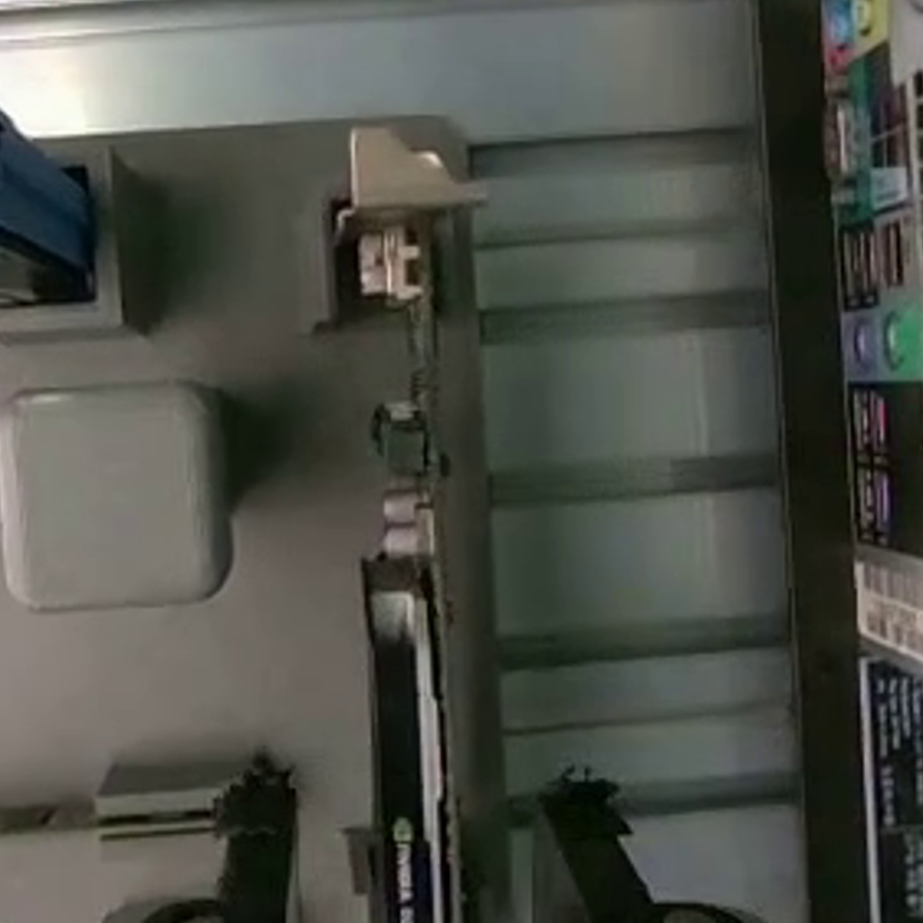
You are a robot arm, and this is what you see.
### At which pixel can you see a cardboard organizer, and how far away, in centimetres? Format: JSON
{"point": null, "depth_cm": null}

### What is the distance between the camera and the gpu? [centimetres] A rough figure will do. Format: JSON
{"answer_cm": 23}

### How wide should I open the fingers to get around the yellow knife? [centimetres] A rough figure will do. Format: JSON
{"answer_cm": null}

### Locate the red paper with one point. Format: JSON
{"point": null}

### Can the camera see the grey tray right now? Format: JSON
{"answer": true}

